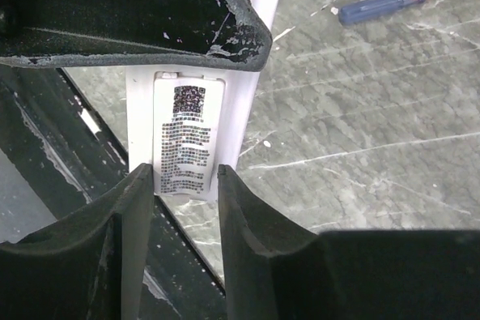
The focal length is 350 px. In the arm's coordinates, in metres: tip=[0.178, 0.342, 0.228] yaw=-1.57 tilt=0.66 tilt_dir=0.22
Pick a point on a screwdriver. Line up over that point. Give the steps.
Screwdriver: at (373, 7)
Spot straight below the gripper: (183, 168)
Offset right in the picture: about 0.127 m
Offset up in the picture: about 0.081 m
Picture right, in the arm's axes = (cos(yaw), sin(yaw)) = (cos(-1.57), sin(-1.57)) = (0.001, -1.000)
Picture up, in the arm's axes = (-sin(yaw), cos(yaw)) = (1.000, 0.001)
Move = offset right * picture right + offset up * picture up = 0.127 * (0.001, -1.000) + 0.081 * (1.000, 0.001) = (0.081, -0.127) m
New position = tip + move = (0.178, 0.342) + (0.081, -0.127) = (0.259, 0.215) m
Length of the move = sqrt(0.081^2 + (-0.127)^2) = 0.151 m
Lined up to begin with (within 0.02 m)? 0.151 >= 0.02, so no
